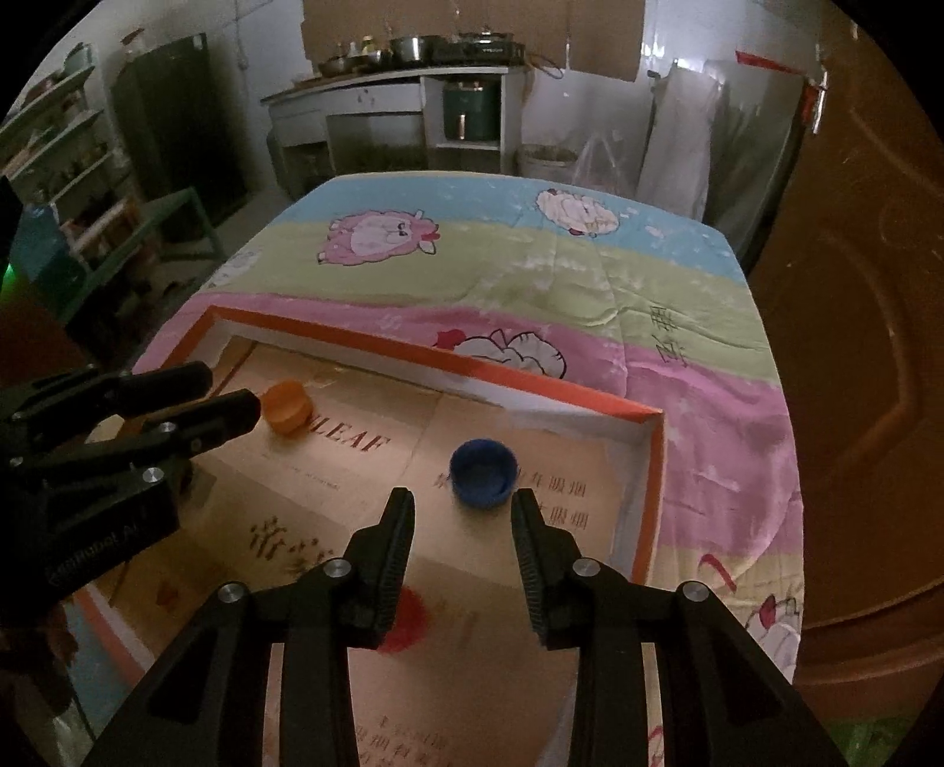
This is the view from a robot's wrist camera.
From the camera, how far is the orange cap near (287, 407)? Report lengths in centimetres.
It's about 18.5 centimetres away.
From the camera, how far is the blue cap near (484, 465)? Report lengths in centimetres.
It's about 16.2 centimetres away.
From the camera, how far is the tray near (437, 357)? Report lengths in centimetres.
It's about 17.9 centimetres away.
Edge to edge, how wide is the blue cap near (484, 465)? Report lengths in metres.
It measures about 0.030 metres.
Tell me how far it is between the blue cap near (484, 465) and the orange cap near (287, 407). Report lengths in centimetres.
Close to 11.3 centimetres.
